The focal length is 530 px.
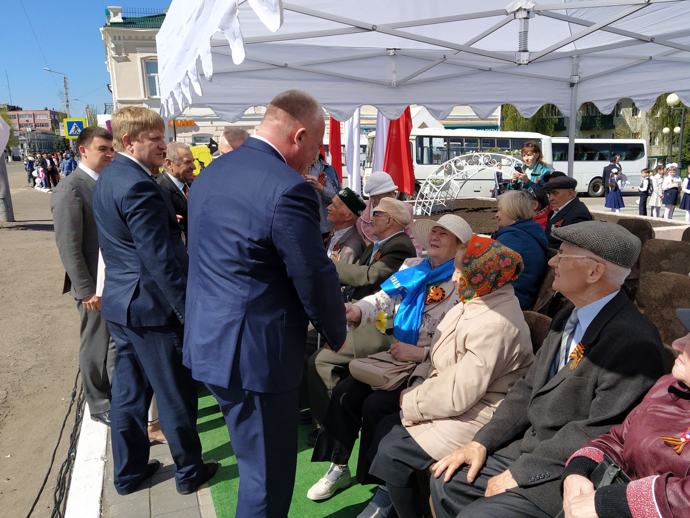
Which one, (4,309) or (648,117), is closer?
(4,309)

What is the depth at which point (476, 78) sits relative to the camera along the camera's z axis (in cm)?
644

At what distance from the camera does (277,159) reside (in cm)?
196

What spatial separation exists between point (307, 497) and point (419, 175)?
23795 mm

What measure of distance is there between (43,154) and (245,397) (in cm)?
5962

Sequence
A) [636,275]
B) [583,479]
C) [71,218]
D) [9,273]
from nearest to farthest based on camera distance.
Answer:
[583,479] → [71,218] → [636,275] → [9,273]

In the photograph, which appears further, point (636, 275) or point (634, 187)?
point (634, 187)

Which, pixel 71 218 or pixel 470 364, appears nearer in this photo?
pixel 470 364

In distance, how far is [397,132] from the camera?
27.8 feet

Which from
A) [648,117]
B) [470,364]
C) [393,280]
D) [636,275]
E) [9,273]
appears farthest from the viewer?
[648,117]

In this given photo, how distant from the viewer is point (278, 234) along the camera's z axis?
6.08 ft

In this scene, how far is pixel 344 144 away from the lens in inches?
540

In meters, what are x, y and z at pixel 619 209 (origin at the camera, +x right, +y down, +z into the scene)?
(9.16, -1.65, 17.16)

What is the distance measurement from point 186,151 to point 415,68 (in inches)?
114

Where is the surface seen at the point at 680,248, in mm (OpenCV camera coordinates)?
(2894, -92, 4402)

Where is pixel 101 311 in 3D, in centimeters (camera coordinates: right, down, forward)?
(-130, 28, 294)

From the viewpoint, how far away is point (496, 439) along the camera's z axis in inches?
85.2

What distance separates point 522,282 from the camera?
3657mm

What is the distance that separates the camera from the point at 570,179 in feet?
16.9

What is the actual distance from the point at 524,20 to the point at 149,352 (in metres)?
3.55

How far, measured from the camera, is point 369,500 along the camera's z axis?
9.61 feet

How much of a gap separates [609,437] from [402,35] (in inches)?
145

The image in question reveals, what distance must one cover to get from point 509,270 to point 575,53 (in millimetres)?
4564
